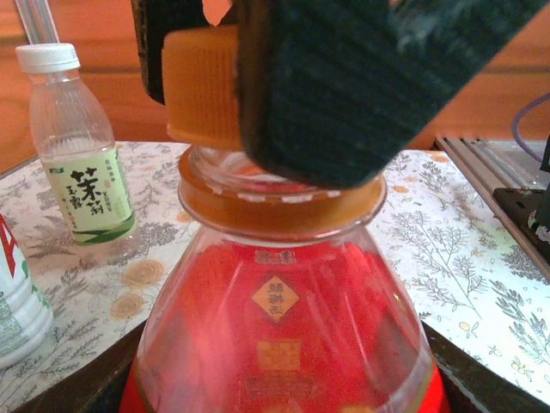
Q: Which edge should a side-to-side scan start from, left or right, if the white cap located at (46, 58) is meant to come ahead of the ribbed orange-gold cap located at (207, 86)?
A: left
Q: With left and right reversed by mistake, which of the white cap located at (46, 58) or the ribbed orange-gold cap located at (207, 86) would be picked as 'the one on the right'?
A: the white cap
Q: In a nearest-first ordering of the ribbed orange-gold cap located at (207, 86) and the white cap located at (46, 58) by distance from the camera, would placing the white cap located at (46, 58) second be wrong or correct?
A: correct
